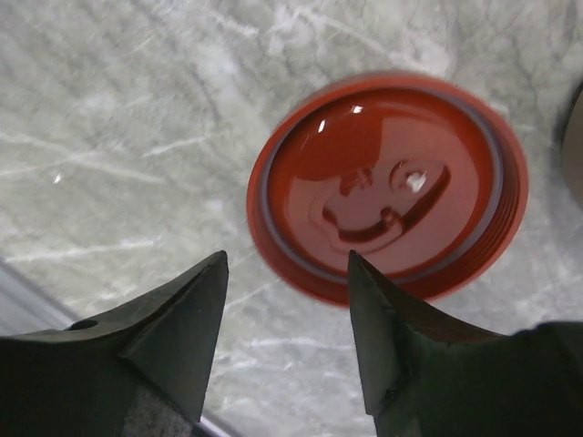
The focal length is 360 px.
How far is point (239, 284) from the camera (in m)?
0.207
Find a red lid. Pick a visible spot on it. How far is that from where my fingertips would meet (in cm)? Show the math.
Where the fingertips would meet: pixel (285, 260), depth ≈ 14.9 cm
Red lid: pixel (385, 168), depth ≈ 15.6 cm
Ahead = object depth − fingertip depth = 15.6 − 14.9 = 0.7 cm
Right of the fingertips ≈ 4.3 cm
Down from the fingertips ≈ -3.9 cm
Distance = √(ahead² + right² + down²) = √(0.7² + 4.3² + (-3.9)²) = 5.8 cm
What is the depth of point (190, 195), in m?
0.175
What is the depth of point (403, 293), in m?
0.099
